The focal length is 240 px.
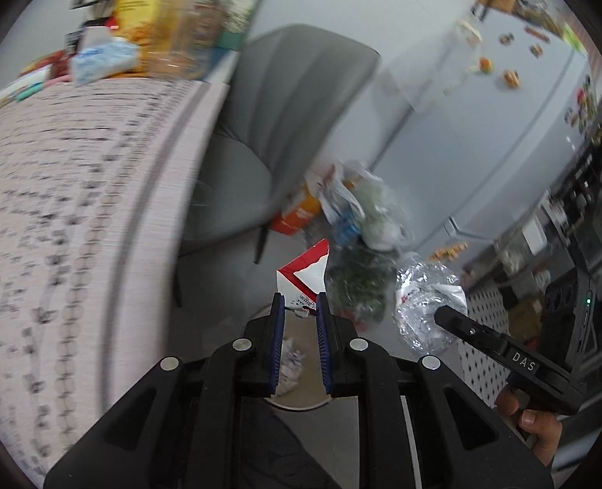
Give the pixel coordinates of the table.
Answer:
(86, 186)

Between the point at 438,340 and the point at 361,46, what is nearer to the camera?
the point at 438,340

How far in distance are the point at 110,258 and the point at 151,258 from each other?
3.2cm

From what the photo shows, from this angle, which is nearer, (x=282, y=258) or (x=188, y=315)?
(x=188, y=315)

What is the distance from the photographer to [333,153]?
1035 mm

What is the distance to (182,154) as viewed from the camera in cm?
20.0

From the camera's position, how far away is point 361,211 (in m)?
0.84

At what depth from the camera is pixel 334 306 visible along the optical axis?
96.0 cm

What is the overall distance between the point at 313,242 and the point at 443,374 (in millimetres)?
1056

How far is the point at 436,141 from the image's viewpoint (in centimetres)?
72.8

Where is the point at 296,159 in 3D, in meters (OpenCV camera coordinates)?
(-0.009, -0.197, 0.530)

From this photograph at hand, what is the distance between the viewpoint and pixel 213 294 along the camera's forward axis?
2.833ft

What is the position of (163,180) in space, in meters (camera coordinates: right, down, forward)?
(-0.117, -0.054, 0.173)

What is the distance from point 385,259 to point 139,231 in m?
0.81

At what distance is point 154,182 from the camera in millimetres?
168

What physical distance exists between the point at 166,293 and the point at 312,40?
741 mm

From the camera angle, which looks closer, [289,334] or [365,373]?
[365,373]

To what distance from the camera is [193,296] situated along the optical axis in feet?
2.71
